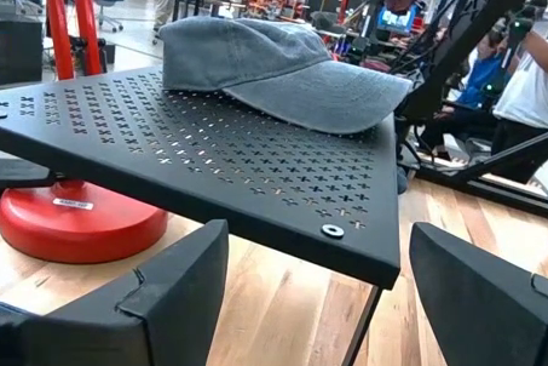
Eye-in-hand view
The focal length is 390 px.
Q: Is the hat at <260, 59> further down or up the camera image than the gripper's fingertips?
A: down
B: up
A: B
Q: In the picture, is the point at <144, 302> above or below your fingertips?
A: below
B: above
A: A
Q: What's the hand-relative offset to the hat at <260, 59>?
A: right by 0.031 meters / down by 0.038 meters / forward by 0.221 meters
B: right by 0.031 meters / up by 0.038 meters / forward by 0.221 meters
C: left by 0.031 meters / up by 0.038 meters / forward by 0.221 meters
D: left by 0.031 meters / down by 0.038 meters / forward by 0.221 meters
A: C
